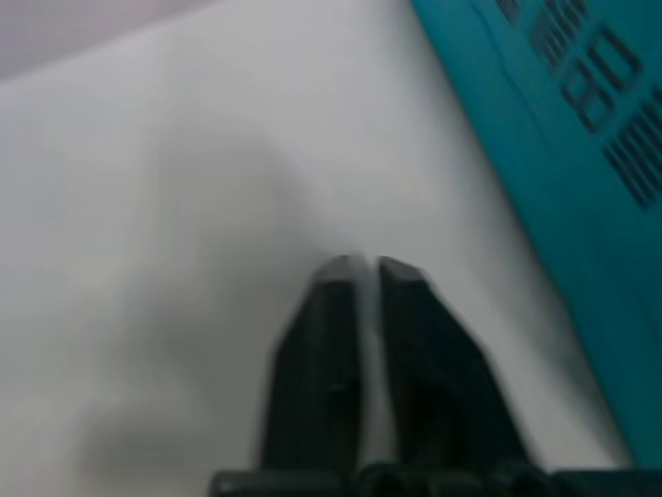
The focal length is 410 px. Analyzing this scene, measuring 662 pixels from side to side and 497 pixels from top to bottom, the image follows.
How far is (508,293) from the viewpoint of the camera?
10.6 cm

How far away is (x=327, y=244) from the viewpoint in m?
0.11

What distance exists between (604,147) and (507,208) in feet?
0.12

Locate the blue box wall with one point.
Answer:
[568,155]

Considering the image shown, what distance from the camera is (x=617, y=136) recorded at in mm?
80

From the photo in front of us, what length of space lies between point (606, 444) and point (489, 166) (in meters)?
0.08

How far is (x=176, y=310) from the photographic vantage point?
0.10 metres

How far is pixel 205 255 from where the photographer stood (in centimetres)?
11.1

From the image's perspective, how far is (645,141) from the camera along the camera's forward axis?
0.245ft

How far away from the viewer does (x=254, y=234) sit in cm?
11.4

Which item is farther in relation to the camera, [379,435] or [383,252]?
[383,252]

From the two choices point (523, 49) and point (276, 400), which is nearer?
point (276, 400)

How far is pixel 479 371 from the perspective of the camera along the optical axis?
67mm

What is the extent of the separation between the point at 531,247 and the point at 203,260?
9.0 cm

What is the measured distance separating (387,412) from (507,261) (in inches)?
2.12

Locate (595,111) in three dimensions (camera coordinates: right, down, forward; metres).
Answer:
(0.055, -0.029, 0.084)

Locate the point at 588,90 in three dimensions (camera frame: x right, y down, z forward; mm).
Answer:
(55, -34, 85)

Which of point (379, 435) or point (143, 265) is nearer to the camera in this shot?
point (379, 435)
